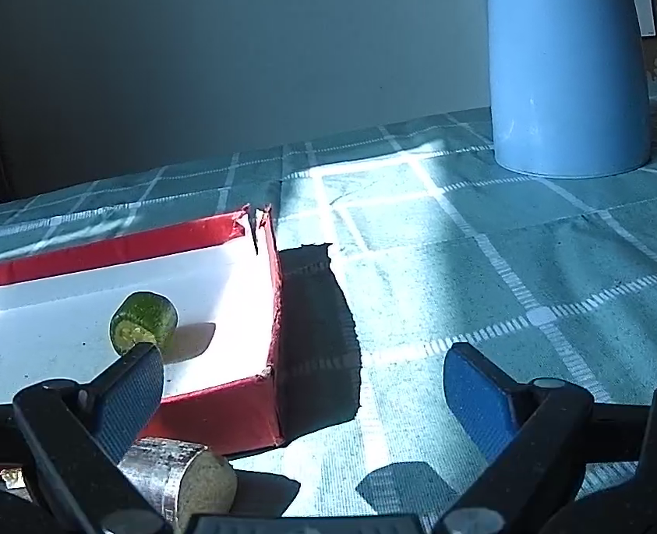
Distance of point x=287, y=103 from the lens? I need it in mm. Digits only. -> 1154
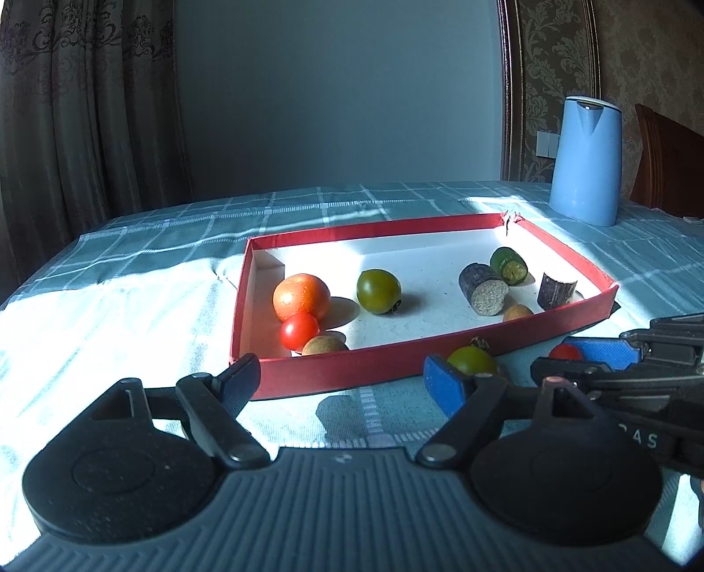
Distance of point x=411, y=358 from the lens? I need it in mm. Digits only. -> 183
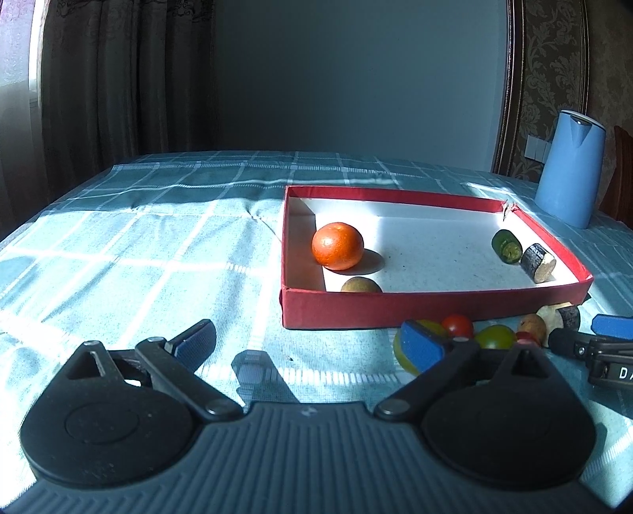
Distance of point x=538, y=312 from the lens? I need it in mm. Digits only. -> 188
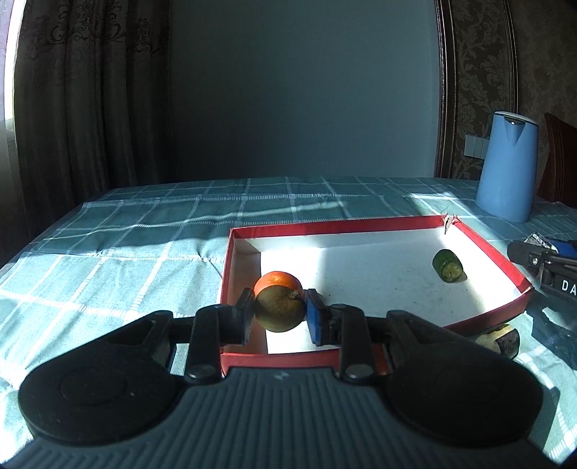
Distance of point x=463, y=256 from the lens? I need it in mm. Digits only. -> 301
